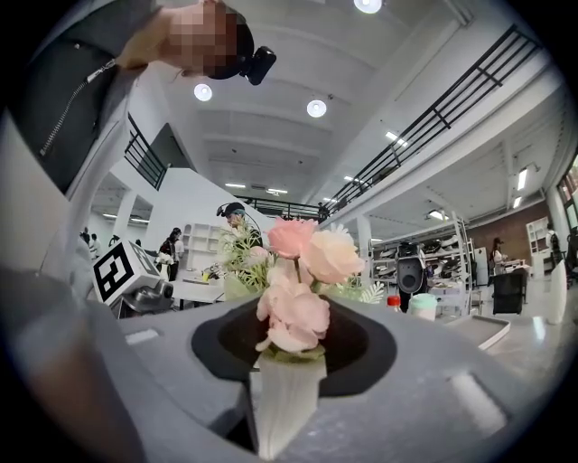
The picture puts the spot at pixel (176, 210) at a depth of 3.1 meters.
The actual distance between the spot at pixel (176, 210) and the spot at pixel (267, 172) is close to 5.5 meters.
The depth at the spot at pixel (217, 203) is 3.5 meters.
